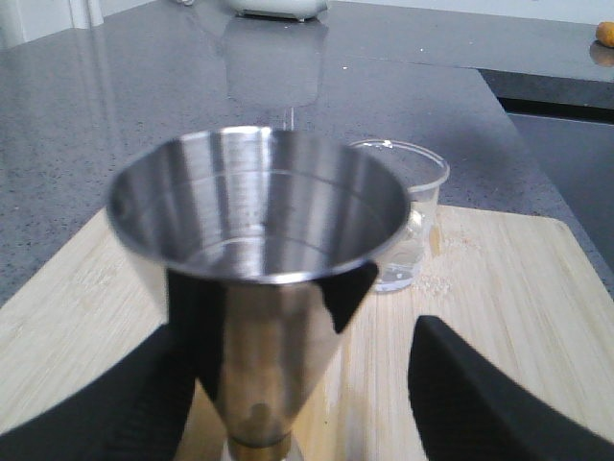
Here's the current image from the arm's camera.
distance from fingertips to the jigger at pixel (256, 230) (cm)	4
